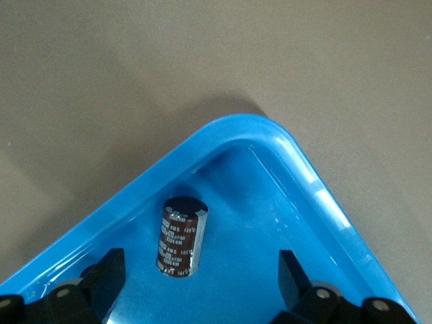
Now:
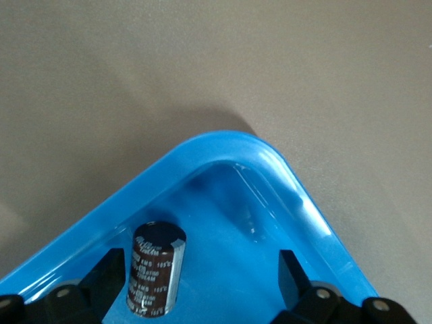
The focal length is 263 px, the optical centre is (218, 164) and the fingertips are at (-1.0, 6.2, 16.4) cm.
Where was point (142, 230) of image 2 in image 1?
[171, 202]
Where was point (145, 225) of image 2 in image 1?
[172, 198]
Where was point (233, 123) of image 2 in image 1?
[249, 108]
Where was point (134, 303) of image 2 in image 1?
[164, 264]
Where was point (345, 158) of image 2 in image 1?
[350, 140]
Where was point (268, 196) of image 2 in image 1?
[279, 173]
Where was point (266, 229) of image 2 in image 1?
[278, 205]
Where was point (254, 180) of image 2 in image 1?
[267, 159]
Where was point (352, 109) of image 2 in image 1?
[355, 95]
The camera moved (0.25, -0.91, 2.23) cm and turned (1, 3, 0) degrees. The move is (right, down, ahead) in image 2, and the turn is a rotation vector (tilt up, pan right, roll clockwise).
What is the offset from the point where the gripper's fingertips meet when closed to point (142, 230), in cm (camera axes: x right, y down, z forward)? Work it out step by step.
In image 1: (171, 202)
Lens distortion: small
With the camera's turn undone = (171, 202) rotated by (-1, -3, 0) degrees = (156, 207)
Disparity in y = 207 - 230 = -23 px
Pixels from centre = 207 - 164 = 43 px
Depth = (focal length * move down - pixels from centre * move ahead) / disparity = (263 * (-0.91) - 43 * 2.23) / (-23) = (-239.33 - 95.89) / (-23) = -335.22 / (-23) = 14.6 cm
Right of the camera = (x - centre x) * depth / focal length = (142 - 218) * 14.6 / 263 = -4.2 cm
Down from the camera = (y - centre y) * depth / focal length = (230 - 164) * 14.6 / 263 = 3.7 cm
From the fingertips = (right, down, depth) - fingertips = (-4.2, 3.7, 14.6) - (-1.0, 6.2, 16.4) = (-3.2, -2.5, -1.8) cm
Would closing now pinch that exact spot? no
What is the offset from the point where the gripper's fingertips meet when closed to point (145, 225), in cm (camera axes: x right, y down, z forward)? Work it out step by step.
In image 1: (172, 198)
Lens distortion: small
With the camera's turn undone = (172, 198) rotated by (-1, -3, 0) degrees = (158, 203)
Disparity in y = 203 - 225 = -22 px
Pixels from centre = 203 - 164 = 39 px
Depth = (focal length * move down - pixels from centre * move ahead) / disparity = (263 * (-0.91) - 39 * 2.23) / (-22) = (-239.33 - 86.97) / (-22) = -326.3 / (-22) = 14.8 cm
Right of the camera = (x - centre x) * depth / focal length = (145 - 218) * 14.8 / 263 = -4.1 cm
Down from the camera = (y - centre y) * depth / focal length = (225 - 164) * 14.8 / 263 = 3.4 cm
From the fingertips = (right, down, depth) - fingertips = (-4.1, 3.4, 14.8) - (-1.0, 6.2, 16.4) = (-3.1, -2.8, -1.6) cm
Would closing now pinch that exact spot? no
